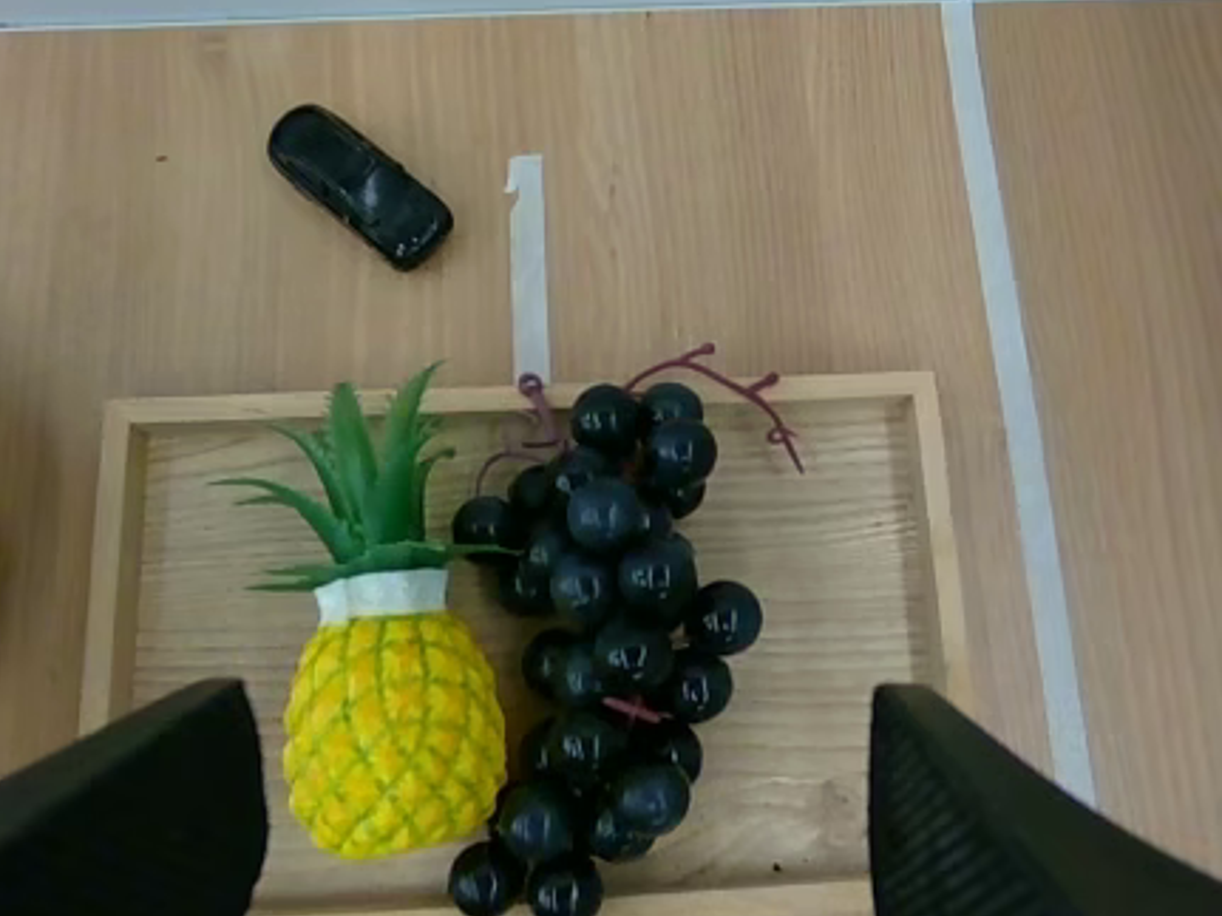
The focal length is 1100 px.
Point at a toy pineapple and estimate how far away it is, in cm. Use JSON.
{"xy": [392, 721], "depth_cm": 27.9}
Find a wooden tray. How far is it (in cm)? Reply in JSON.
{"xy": [846, 551], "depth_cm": 35.3}
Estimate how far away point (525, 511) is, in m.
0.322
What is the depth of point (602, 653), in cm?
29.1
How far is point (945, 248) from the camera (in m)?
0.390
